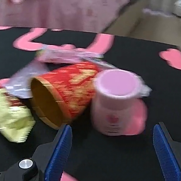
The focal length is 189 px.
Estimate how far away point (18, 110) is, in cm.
20.2
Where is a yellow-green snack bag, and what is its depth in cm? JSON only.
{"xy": [2, 110], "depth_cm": 19.8}
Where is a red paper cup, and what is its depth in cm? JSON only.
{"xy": [66, 94], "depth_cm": 19.9}
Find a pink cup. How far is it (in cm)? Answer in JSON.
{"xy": [116, 101], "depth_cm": 19.2}
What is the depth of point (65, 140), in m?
0.105
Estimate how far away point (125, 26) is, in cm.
127.5
